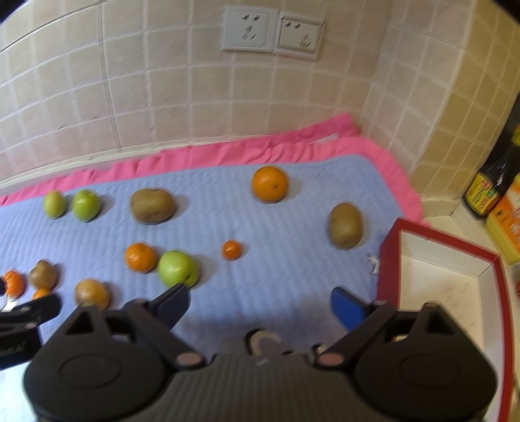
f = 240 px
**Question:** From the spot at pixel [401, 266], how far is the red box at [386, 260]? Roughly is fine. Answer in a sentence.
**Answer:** The 3D distance between the spot at pixel [401, 266] and the red box at [386, 260] comes to 2 in.

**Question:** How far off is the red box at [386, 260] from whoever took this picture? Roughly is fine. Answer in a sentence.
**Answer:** The photo places the red box at [386, 260] at a depth of 11 in.

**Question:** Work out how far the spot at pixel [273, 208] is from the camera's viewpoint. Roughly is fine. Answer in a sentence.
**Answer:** The spot at pixel [273, 208] appears at a camera distance of 15 in.

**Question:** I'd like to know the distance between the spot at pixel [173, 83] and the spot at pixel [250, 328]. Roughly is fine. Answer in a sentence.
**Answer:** The straight-line distance between the spot at pixel [173, 83] and the spot at pixel [250, 328] is 15 in.

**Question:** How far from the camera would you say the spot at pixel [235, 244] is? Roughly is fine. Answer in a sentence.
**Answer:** From where the picture was taken, the spot at pixel [235, 244] is about 12 in away.

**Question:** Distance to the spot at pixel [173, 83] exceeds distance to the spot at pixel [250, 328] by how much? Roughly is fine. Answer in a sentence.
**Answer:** Compared with the spot at pixel [250, 328], the spot at pixel [173, 83] is farther from the lens by 3 in.

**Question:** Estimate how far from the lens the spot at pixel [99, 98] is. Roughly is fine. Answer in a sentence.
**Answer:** Measured from the camera, the spot at pixel [99, 98] is 12 in away.

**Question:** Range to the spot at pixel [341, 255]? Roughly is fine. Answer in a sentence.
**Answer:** The camera is separated from the spot at pixel [341, 255] by 13 in.

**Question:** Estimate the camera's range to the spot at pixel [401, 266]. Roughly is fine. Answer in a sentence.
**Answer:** The spot at pixel [401, 266] is at a depth of 12 in.

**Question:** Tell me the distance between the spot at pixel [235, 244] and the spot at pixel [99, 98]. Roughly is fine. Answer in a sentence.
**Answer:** In the real scene, the spot at pixel [235, 244] and the spot at pixel [99, 98] are separated by 14 in, point to point.

